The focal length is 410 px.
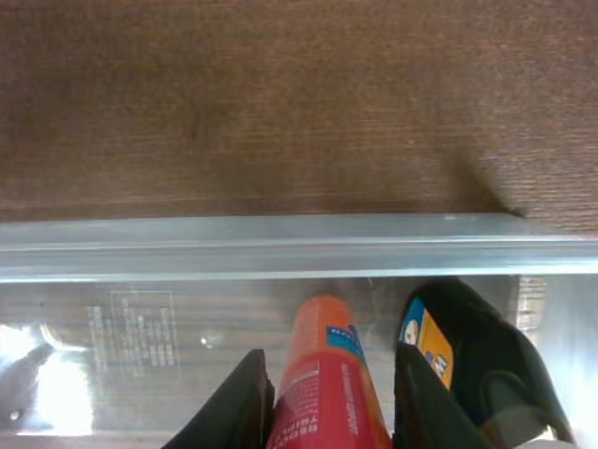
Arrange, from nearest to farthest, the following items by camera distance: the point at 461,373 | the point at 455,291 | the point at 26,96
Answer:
the point at 461,373, the point at 455,291, the point at 26,96

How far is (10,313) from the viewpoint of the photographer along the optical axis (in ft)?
0.67

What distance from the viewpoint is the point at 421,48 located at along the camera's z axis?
6.55 inches

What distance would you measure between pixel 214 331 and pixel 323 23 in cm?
14.8

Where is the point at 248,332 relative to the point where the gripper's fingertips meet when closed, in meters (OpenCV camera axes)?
(-0.028, 0.018, 0.102)

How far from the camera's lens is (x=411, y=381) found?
0.08 metres

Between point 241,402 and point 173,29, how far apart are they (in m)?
0.16

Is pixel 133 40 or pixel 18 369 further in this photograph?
pixel 18 369

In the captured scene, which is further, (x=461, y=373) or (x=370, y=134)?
(x=370, y=134)

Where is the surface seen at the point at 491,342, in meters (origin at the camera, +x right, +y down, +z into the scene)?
(0.061, 0.037, 0.125)

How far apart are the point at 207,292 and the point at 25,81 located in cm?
12.3

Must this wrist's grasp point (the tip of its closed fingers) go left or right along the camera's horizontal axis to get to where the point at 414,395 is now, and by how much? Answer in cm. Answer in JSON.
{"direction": "right", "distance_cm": 1.8}

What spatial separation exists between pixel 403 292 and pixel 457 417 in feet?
0.42

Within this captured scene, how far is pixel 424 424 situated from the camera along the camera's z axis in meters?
0.07

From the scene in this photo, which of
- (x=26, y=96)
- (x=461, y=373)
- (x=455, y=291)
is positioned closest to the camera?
(x=461, y=373)

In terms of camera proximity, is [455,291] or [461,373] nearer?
[461,373]

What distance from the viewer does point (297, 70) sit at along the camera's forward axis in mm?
172

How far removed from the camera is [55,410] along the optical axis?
21.3 cm

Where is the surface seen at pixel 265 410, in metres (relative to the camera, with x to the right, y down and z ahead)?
(-0.007, 0.041, 0.090)

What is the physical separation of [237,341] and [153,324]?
4.1cm

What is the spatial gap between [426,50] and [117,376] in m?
0.21

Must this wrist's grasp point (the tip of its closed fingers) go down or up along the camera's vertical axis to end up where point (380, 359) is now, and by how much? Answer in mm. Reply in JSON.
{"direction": "down", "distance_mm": 31}

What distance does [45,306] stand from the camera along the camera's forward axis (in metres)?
0.20

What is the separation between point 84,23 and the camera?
17.4cm

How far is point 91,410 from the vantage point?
0.694 feet

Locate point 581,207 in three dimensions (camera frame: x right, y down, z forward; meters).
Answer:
(0.126, -0.008, 0.175)

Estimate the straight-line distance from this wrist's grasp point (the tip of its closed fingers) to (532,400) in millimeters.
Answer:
62
